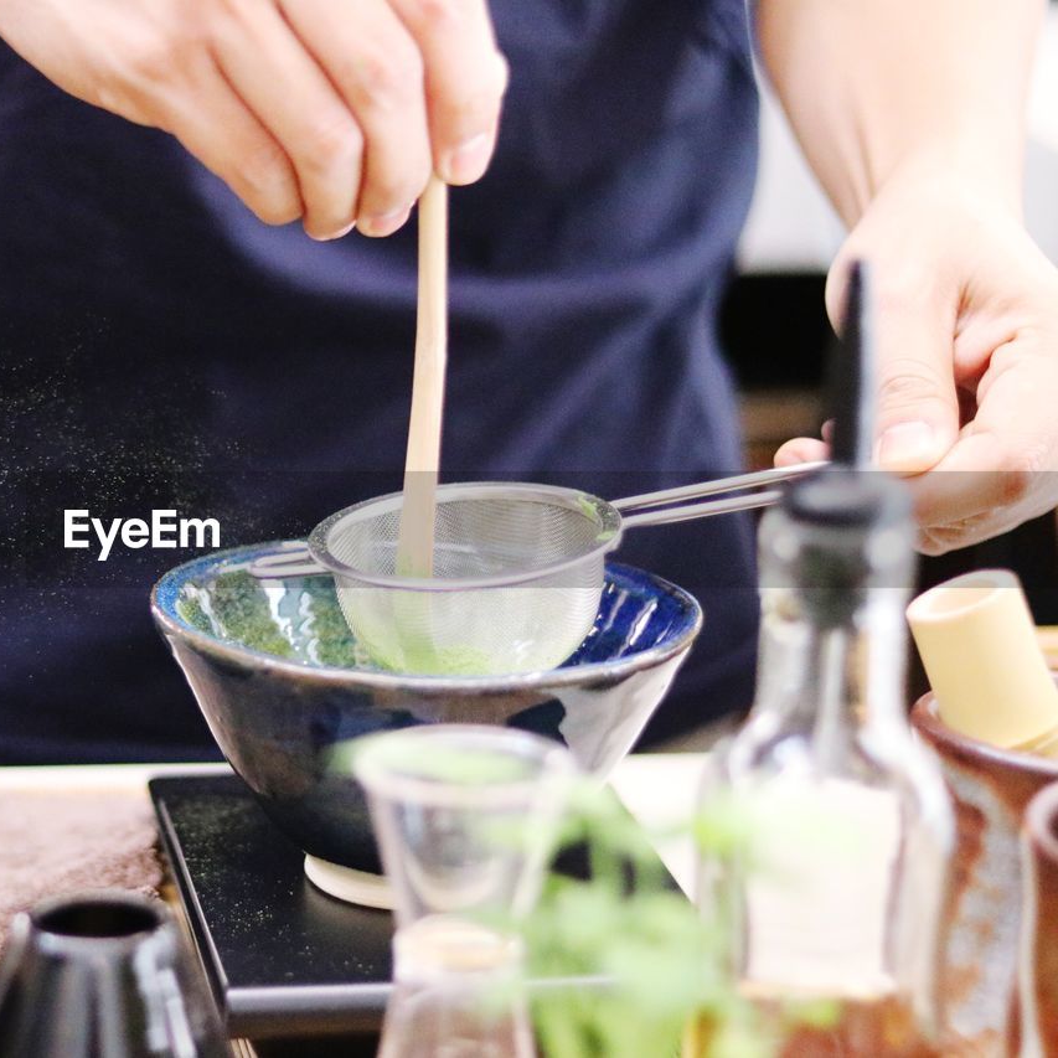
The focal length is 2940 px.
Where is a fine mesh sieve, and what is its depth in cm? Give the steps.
Position in the image: (491, 569)
Edge pixels: (253, 574), (820, 464)
Size in pixels = sqrt((820 - 253)**2 + (574 - 464)**2) = 578 px
Actual size ~ 15.0 cm
Depth = focal length * actual size / size in pixels = 2940 * 15.0 / 578 = 76.3 cm
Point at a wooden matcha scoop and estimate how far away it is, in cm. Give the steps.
Position in the image: (424, 392)
Edge pixels: (416, 574), (438, 180)
Size in pixels = sqrt((438 - 416)**2 + (574 - 180)**2) = 395 px
Actual size ~ 10.2 cm
Depth = focal length * actual size / size in pixels = 2940 * 10.2 / 395 = 75.9 cm
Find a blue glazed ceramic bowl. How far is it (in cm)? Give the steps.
Position in the image: (342, 696)
Edge pixels: (195, 686), (671, 682)
Size in pixels = sqrt((671 - 195)**2 + (686 - 682)**2) = 476 px
Actual size ~ 11.5 cm
Depth = focal length * actual size / size in pixels = 2940 * 11.5 / 476 = 71.0 cm
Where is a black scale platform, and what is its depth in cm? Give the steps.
Position in the image: (273, 922)
Edge pixels: (151, 782), (371, 1052)
Size in pixels = sqrt((371 - 151)**2 + (1052 - 782)**2) = 348 px
Actual size ~ 8.5 cm
Depth = focal length * actual size / size in pixels = 2940 * 8.5 / 348 = 71.8 cm
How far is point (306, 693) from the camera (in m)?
0.69
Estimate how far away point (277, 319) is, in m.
0.93
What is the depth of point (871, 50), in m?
0.96
